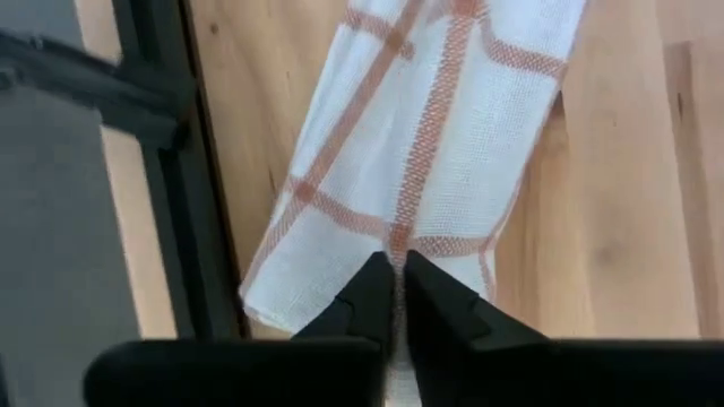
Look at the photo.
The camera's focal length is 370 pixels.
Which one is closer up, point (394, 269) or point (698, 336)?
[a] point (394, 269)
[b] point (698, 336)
[a] point (394, 269)

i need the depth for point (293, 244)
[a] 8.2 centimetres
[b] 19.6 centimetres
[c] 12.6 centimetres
[c] 12.6 centimetres

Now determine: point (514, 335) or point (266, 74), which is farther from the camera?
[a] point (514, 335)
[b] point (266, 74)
[b] point (266, 74)

